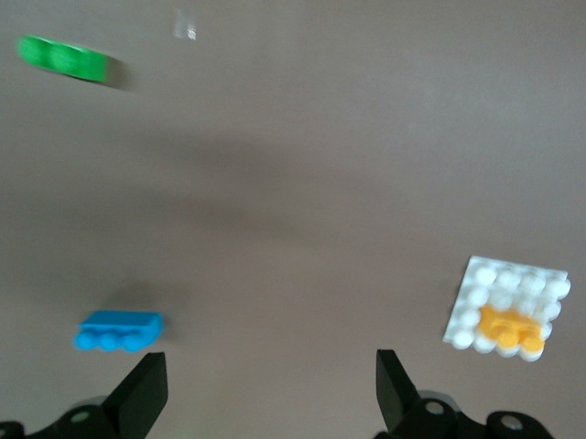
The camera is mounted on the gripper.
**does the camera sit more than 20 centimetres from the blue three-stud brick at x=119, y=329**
yes

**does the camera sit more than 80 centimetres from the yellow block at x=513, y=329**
no

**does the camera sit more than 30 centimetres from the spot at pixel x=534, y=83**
yes

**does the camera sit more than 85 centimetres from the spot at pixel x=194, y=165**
no

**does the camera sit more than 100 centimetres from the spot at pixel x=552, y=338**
no

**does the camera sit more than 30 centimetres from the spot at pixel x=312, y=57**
yes

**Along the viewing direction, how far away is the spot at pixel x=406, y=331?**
About 50.5 centimetres.

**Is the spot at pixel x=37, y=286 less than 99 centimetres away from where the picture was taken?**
yes

